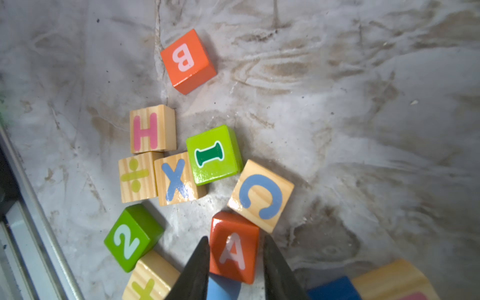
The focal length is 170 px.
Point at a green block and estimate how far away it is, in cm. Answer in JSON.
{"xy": [135, 232], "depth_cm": 11.4}
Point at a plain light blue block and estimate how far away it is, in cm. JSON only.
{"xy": [224, 288], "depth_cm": 9.9}
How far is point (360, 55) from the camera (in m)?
0.103
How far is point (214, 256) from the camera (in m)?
0.100
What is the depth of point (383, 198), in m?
0.094
